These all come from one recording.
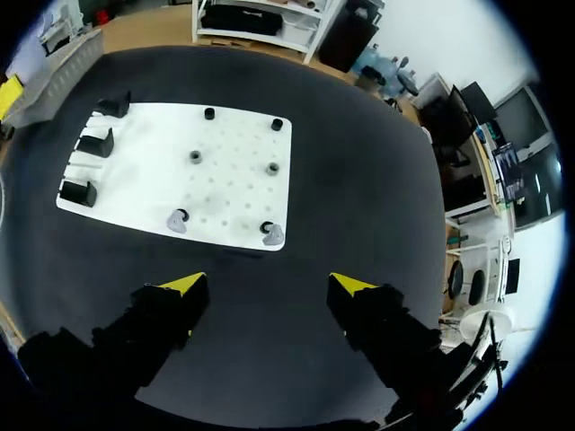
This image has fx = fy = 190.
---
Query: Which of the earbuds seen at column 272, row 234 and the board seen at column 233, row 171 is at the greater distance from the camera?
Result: The board.
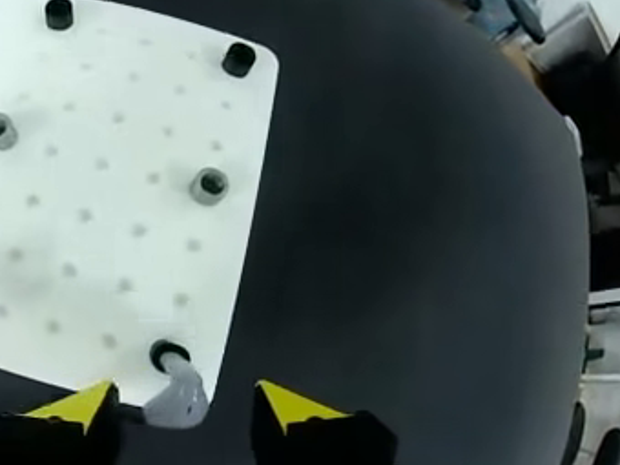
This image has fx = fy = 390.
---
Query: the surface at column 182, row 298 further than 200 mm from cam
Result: No.
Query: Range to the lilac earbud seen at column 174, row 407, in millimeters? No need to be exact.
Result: 88 mm.
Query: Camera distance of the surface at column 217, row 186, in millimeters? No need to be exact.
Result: 132 mm.
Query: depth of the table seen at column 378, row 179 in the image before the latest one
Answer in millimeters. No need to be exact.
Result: 247 mm.
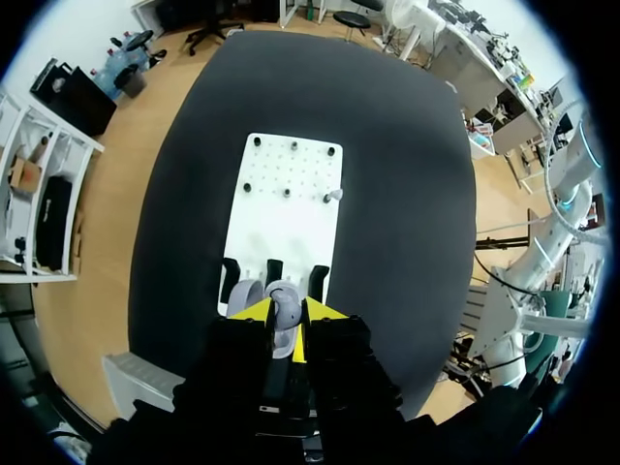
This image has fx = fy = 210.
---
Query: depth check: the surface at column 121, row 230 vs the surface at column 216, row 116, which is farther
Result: The surface at column 121, row 230.
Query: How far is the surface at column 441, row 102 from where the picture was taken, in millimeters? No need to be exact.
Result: 361 mm.
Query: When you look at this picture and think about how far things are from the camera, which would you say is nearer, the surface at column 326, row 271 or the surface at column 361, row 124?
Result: The surface at column 326, row 271.
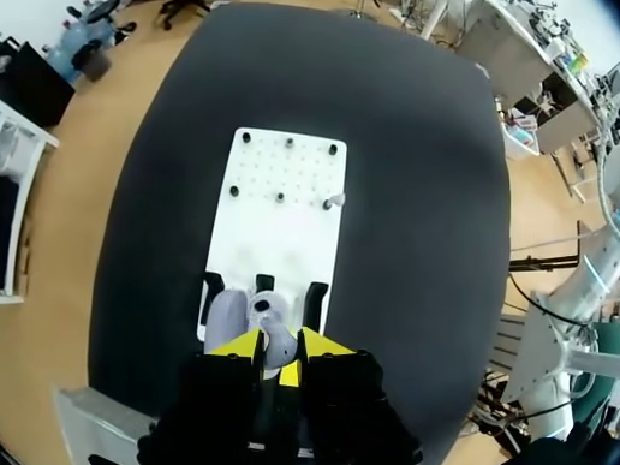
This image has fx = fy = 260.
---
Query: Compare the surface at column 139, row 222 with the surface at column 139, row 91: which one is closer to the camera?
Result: The surface at column 139, row 222.
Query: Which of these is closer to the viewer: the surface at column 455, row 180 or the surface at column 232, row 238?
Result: The surface at column 232, row 238.
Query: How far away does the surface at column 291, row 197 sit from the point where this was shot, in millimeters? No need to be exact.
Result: 326 mm.
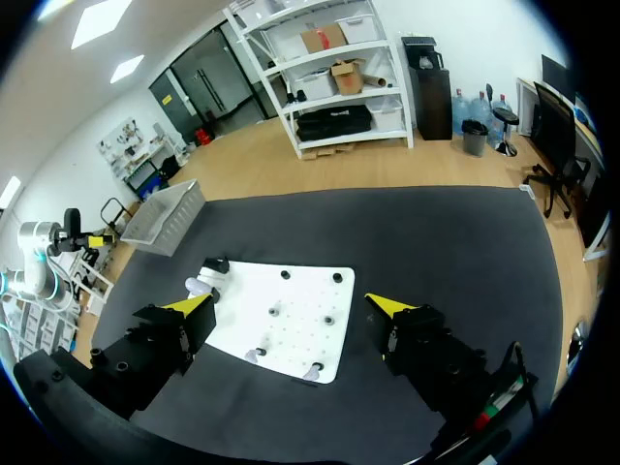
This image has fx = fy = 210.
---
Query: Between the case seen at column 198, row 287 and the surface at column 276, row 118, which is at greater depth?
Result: The surface at column 276, row 118.
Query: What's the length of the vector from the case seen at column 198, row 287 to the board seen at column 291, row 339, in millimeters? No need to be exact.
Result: 169 mm.
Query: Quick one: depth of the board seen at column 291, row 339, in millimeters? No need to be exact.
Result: 239 mm.
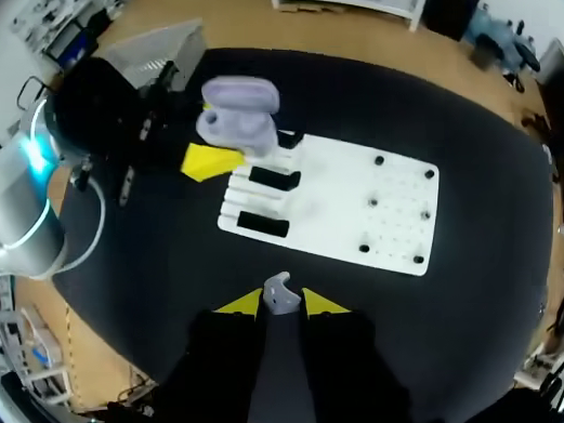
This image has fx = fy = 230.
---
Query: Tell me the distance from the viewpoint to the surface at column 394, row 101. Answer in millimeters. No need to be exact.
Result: 312 mm.
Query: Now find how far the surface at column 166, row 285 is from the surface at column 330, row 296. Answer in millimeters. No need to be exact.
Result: 247 mm.
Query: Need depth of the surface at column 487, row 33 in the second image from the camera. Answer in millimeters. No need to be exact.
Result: 1826 mm.
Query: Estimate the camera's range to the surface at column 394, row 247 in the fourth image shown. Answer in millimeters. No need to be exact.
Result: 336 mm.
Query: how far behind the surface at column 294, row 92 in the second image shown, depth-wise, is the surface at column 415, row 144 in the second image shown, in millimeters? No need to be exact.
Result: 33 mm.
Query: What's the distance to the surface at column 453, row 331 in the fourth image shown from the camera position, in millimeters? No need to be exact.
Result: 327 mm.
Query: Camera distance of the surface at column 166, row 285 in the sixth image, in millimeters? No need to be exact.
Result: 314 mm.
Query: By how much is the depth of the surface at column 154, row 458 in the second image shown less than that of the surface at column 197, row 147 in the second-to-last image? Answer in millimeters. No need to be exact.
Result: 4223 mm.
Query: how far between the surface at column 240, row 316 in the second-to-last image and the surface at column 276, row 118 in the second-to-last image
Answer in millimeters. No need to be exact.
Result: 3812 mm.
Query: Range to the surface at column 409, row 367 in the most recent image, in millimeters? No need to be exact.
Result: 244 mm.
